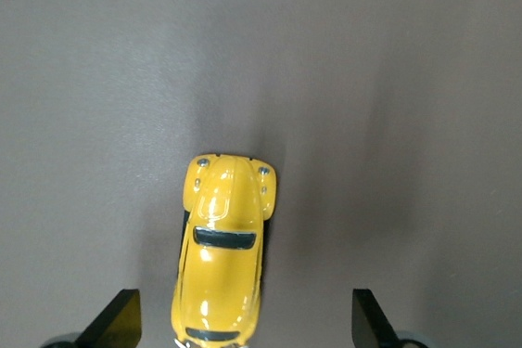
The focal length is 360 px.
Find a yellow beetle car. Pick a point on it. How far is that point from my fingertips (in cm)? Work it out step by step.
Where the fingertips would meet: at (247, 295), depth ≈ 16.4 cm
Yellow beetle car: at (228, 195), depth ≈ 17.3 cm
Ahead = object depth - fingertip depth = 17.3 - 16.4 = 0.9 cm
Right of the fingertips ≈ -0.9 cm
Down from the fingertips ≈ -4.5 cm
Distance = √(ahead² + right² + down²) = √(0.9² + (-0.9)² + (-4.5)²) = 4.7 cm
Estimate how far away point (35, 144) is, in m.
0.189
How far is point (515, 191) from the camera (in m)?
0.219
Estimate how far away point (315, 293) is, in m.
0.212
